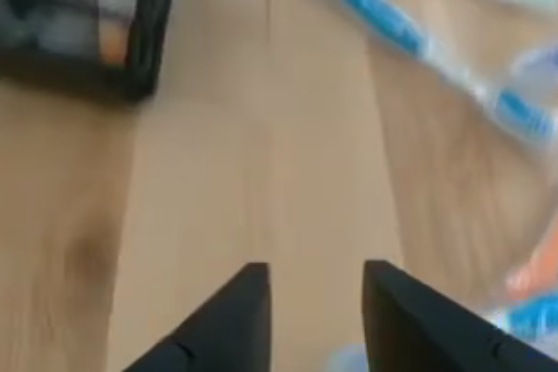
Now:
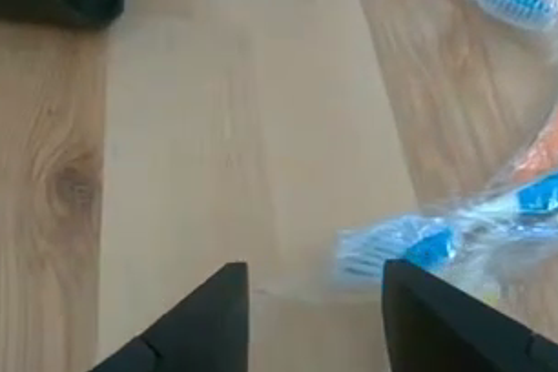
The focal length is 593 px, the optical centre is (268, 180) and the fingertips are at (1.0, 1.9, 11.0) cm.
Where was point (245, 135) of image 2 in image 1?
[256, 227]
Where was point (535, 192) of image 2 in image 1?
[524, 311]
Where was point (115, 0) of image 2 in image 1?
[150, 84]
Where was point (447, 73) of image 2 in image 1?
[452, 182]
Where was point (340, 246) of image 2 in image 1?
[335, 359]
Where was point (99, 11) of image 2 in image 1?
[133, 92]
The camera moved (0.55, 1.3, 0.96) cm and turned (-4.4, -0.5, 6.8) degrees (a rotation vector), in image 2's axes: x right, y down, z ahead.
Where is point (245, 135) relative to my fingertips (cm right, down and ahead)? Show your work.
In image 1: (256, 227)
Lens distortion: small
With the camera's turn undone = (256, 227) rotated by (4.4, 0.5, -6.8) degrees = (264, 182)
Shift in y = 182 - 135 = 47 px
Pixels from centre = 182 - 180 = 2 px
Depth = (focal length * move down - pixels from centre * move ahead) / shift = (593 * 1.3 - 2 * 0.96) / 47 = (770.9 - 1.92) / 47 = 768.98 / 47 = 16.4 cm
Right of the camera = (x - centre x) * depth / focal length = (245 - 268) * 16.4 / 593 = -0.6 cm
Down from the camera = (y - centre y) * depth / focal length = (135 - 180) * 16.4 / 593 = -1.2 cm
From the fingertips = (right, down, depth) - fingertips = (-0.6, -1.2, 16.4) - (1.0, 1.9, 11.0) = (-1.6, -3.1, 5.4) cm
Between the fingers? no
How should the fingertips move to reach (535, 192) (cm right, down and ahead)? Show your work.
In image 1: (524, 311)
Lens distortion: small
With the camera's turn undone = (524, 311) rotated by (4.4, 0.5, -6.8) degrees = (538, 233)
Shift in y = 233 - 192 = 41 px
Pixels from centre = 233 - 180 = 53 px
Depth = (focal length * move down - pixels from centre * move ahead) / shift = (593 * 1.3 - 53 * 0.96) / 41 = (770.9 - 50.88) / 41 = 720.02 / 41 = 17.6 cm
Right of the camera = (x - centre x) * depth / focal length = (535 - 268) * 17.6 / 593 = 7.9 cm
Down from the camera = (y - centre y) * depth / focal length = (192 - 180) * 17.6 / 593 = 0.4 cm
From the fingertips = (right, down, depth) - fingertips = (7.9, 0.4, 17.6) - (1.0, 1.9, 11.0) = (6.9, -1.5, 6.6) cm
Between the fingers? no
